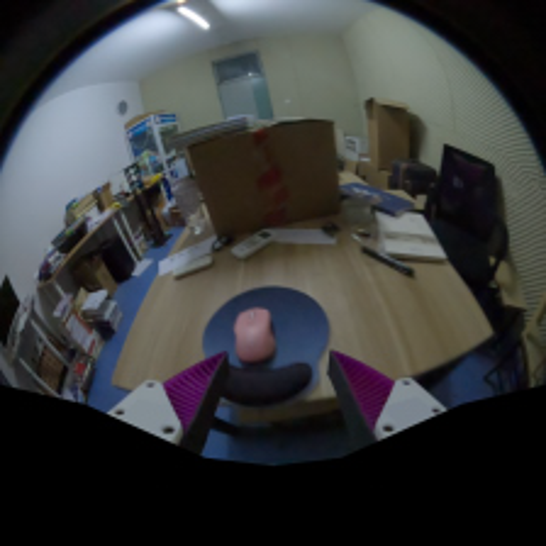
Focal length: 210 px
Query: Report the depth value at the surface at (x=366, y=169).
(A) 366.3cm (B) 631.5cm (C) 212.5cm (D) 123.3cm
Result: C
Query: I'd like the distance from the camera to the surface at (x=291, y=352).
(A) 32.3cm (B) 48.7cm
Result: A
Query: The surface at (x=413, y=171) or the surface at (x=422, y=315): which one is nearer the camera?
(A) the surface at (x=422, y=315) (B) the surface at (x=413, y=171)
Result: A
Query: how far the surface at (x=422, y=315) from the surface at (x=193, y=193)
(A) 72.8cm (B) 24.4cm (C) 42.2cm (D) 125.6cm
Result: A
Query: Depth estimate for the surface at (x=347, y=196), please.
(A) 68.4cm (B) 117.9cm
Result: A
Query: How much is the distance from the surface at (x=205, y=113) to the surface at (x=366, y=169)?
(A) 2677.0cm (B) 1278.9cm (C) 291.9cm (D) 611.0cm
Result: C
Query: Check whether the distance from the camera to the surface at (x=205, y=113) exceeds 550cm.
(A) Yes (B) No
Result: B
